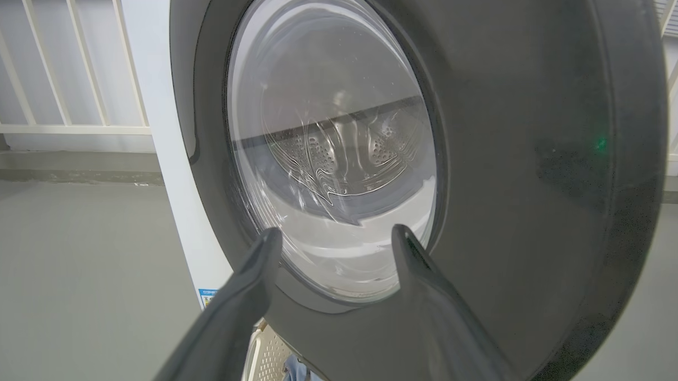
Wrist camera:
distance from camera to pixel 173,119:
39.5 cm.
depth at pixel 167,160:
42.8 cm.
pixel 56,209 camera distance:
101.6 cm.
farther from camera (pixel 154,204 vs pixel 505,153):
Pixel 154,204.
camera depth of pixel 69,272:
74.5 cm.
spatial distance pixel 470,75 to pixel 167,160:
44.9 cm.
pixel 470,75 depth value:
11.2 cm.
